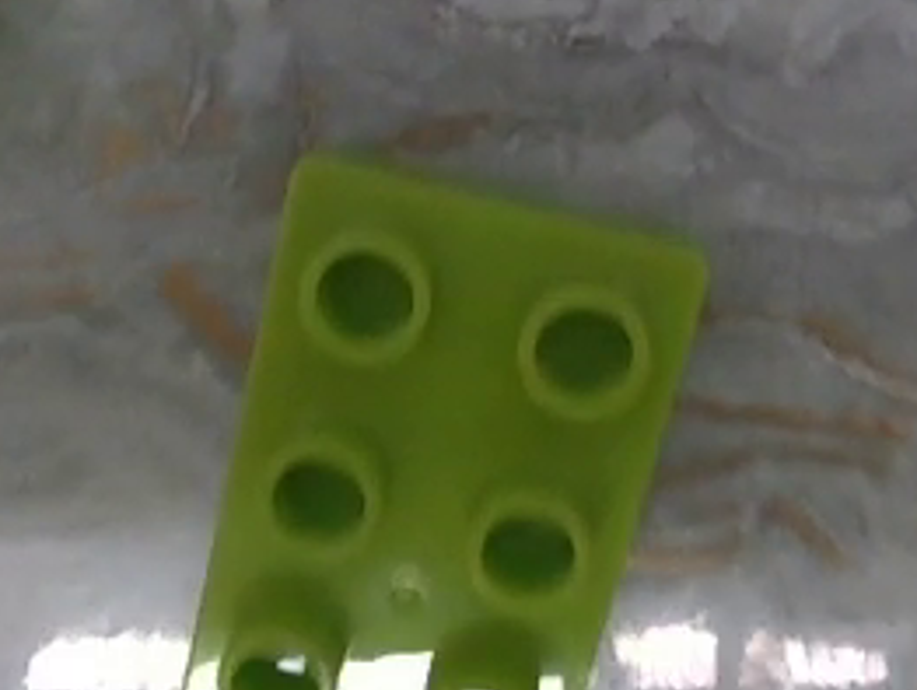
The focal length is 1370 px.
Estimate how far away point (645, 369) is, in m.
0.097
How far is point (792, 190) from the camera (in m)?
0.107
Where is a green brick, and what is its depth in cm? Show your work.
Pixel: (467, 366)
Edges: (223, 517), (607, 613)
Size in the image = √((607 - 223)² + (613 - 517)²) = 396 px
Actual size ≈ 3.1 cm
Distance from the camera = focal length × actual size / size in the image = 1370 × 3.1 / 396 = 10.7 cm
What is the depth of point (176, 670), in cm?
12.1
